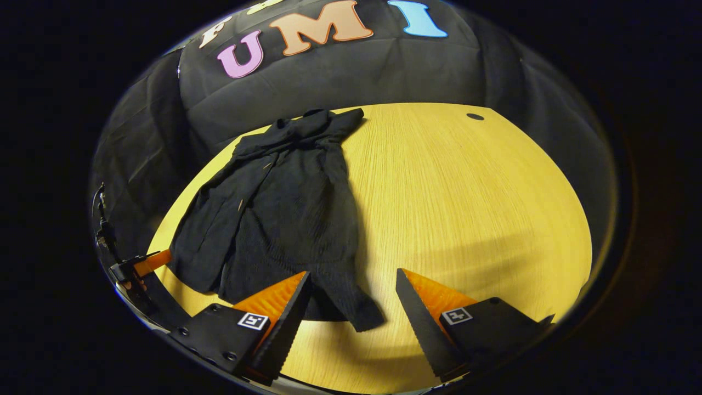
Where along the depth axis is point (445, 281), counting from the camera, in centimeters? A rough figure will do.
Close to 15 centimeters.
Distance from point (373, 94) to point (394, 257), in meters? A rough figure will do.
It's about 0.66 meters.
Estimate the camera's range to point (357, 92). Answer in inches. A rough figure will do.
Point (357, 92) sits about 21 inches away.
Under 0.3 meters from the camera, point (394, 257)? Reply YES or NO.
YES
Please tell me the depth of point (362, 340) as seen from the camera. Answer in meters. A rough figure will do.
0.13 meters.
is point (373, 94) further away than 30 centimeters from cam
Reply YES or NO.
YES
